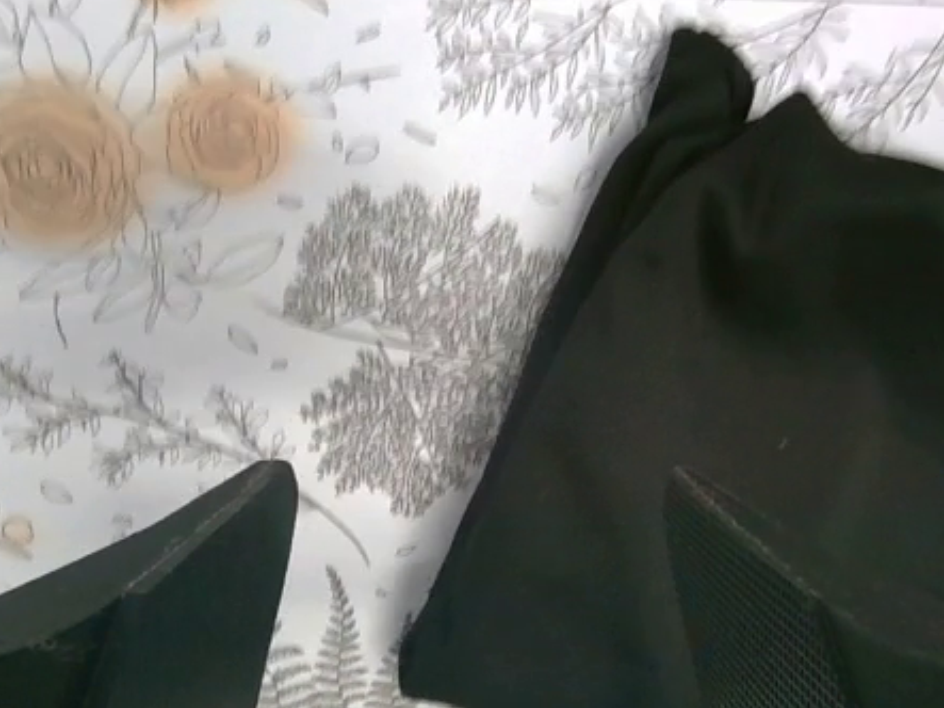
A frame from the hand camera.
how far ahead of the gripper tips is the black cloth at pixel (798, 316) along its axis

The black cloth at pixel (798, 316) is 7.2cm ahead.

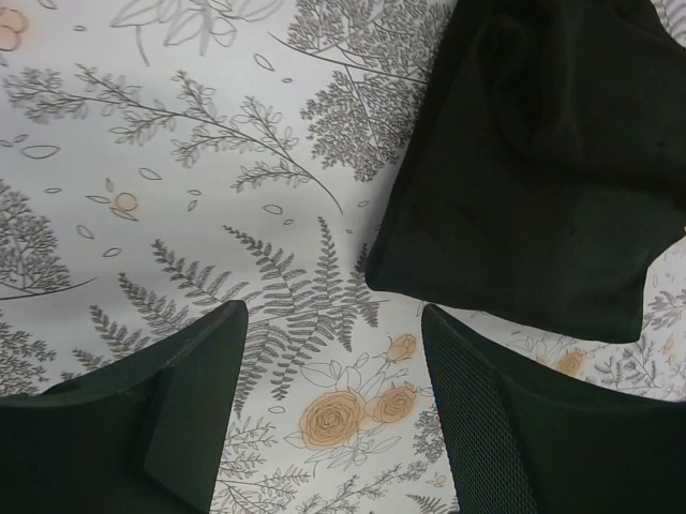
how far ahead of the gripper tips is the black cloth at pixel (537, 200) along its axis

The black cloth at pixel (537, 200) is 7.3cm ahead.

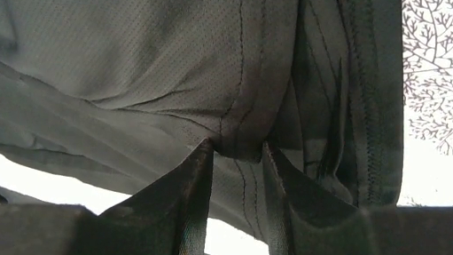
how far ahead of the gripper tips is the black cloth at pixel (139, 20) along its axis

The black cloth at pixel (139, 20) is 1.6cm ahead.

